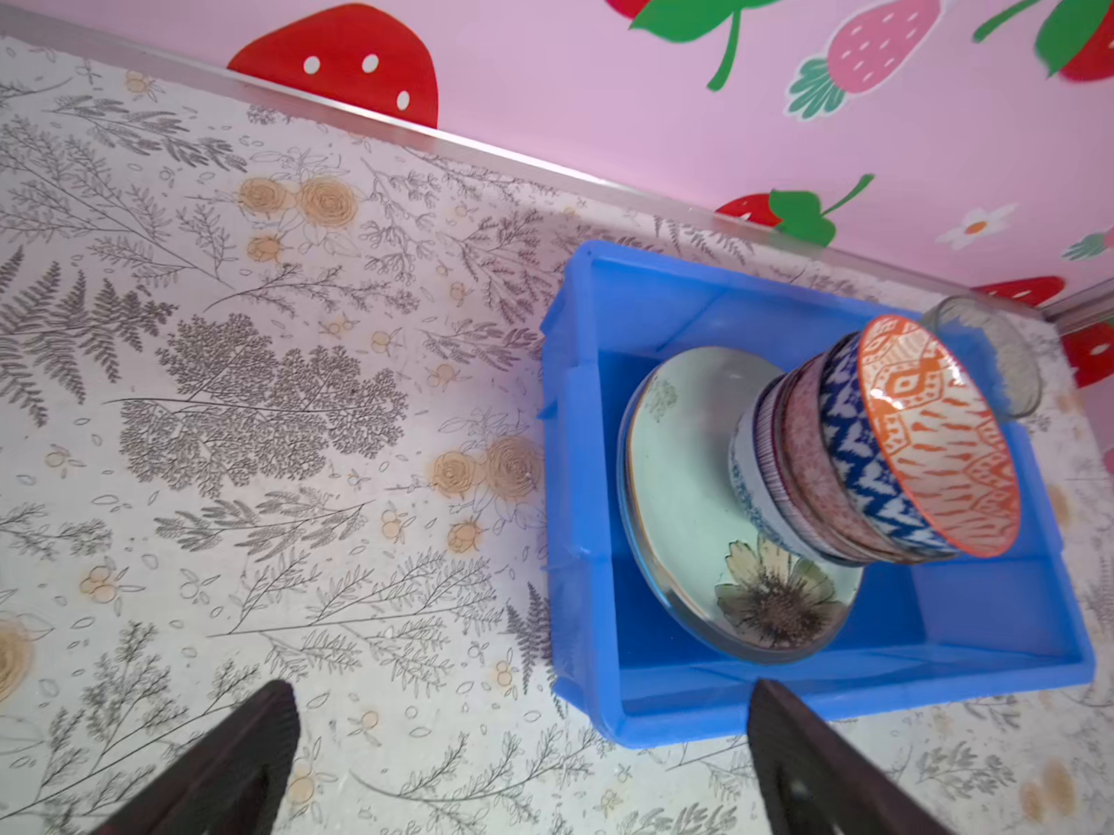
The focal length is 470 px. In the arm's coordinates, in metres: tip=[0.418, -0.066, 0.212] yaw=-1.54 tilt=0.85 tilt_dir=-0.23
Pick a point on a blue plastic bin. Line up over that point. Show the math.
Blue plastic bin: pixel (966, 627)
Going straight down, the gripper lands at: (425, 650)
Gap right in the image ~ 0.413 m
Gap up in the image ~ 0.005 m
Image right, in the arm's axes = (cos(yaw), sin(yaw)) = (cos(-1.54), sin(-1.54)) = (0.031, -1.000)
Image up, in the arm's axes = (-sin(yaw), cos(yaw)) = (1.000, 0.031)
Move = gap right * image right + gap up * image up = 0.413 * (0.031, -1.000) + 0.005 * (1.000, 0.031) = (0.018, -0.413) m
New position = tip + move = (0.418, -0.066) + (0.018, -0.413) = (0.436, -0.479) m
Length of the move = sqrt(0.018**2 + (-0.413)**2) = 0.413 m
Lined up before the move (within 0.02 m)? 0.413 >= 0.02, so no
